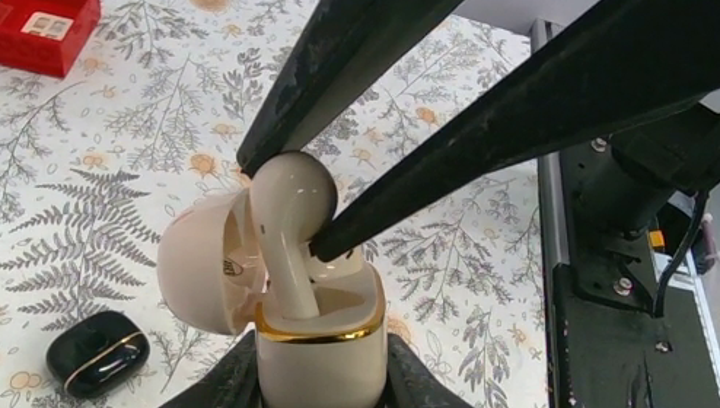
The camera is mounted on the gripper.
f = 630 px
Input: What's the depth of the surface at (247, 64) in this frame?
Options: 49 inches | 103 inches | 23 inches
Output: 23 inches
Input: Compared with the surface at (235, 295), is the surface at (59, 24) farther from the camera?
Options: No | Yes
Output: Yes
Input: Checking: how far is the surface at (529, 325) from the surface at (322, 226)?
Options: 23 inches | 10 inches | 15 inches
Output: 15 inches
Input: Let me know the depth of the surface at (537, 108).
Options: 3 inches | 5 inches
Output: 3 inches
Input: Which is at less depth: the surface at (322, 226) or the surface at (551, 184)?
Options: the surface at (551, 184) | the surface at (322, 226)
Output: the surface at (322, 226)
